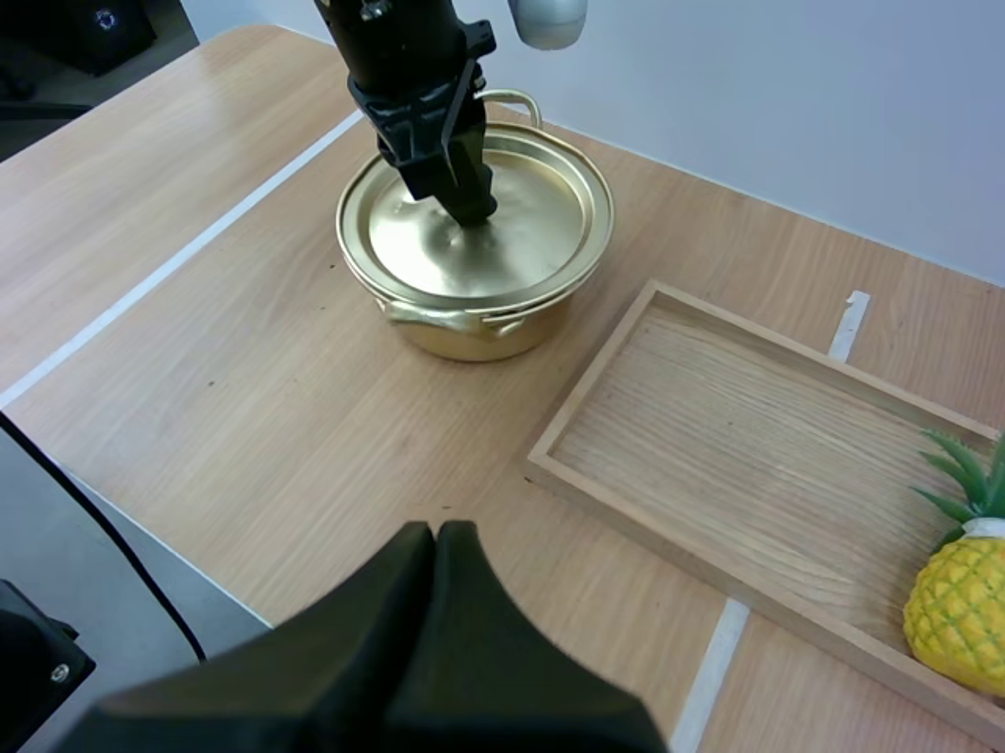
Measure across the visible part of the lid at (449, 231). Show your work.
Actual size ≈ 16.7 cm
Endpoints: (347, 261), (607, 187)
Size in pixels = √((607 - 347)² + (261 - 187)²) = 270 px
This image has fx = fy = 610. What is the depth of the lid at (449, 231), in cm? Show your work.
Distance from the camera = focal length × actual size / size in pixels = 610 × 16.7 / 270 = 37.7 cm
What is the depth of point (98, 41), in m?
1.787
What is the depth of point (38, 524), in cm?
112.8
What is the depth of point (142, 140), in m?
0.538
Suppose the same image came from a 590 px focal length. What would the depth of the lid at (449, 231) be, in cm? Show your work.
Distance from the camera = focal length × actual size / size in pixels = 590 × 16.7 / 270 = 36.5 cm
